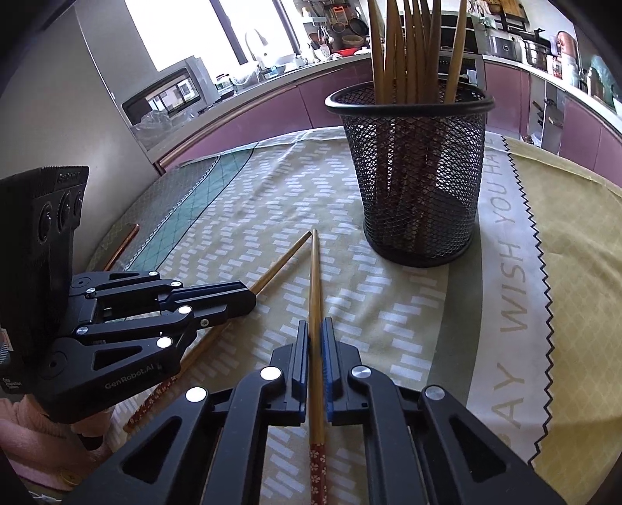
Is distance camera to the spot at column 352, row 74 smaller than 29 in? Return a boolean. false
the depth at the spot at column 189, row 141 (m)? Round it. 0.57
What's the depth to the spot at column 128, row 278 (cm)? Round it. 13
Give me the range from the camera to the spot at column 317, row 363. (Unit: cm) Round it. 10
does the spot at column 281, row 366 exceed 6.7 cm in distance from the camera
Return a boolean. true
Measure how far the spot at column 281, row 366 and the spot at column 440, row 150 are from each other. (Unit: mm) 109
